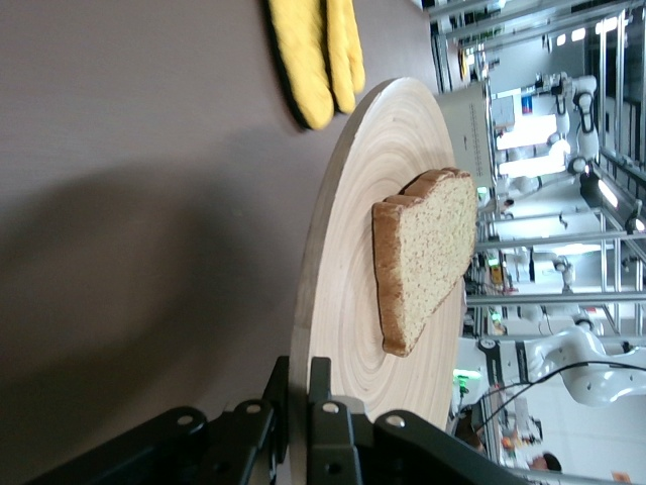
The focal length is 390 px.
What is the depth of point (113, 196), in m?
0.211
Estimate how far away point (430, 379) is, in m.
0.341
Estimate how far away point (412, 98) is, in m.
0.240
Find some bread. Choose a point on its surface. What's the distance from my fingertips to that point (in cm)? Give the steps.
Where the fingertips would meet: at (301, 394), depth ≈ 16.4 cm
Bread: at (422, 226), depth ≈ 26.1 cm
Ahead = object depth - fingertip depth = 26.1 - 16.4 = 9.7 cm
Right of the fingertips ≈ 7.5 cm
Down from the fingertips ≈ -7.6 cm
Straight-line distance = sqrt(ahead^2 + right^2 + down^2) = sqrt(9.7^2 + 7.5^2 + (-7.6)^2) = 14.4 cm
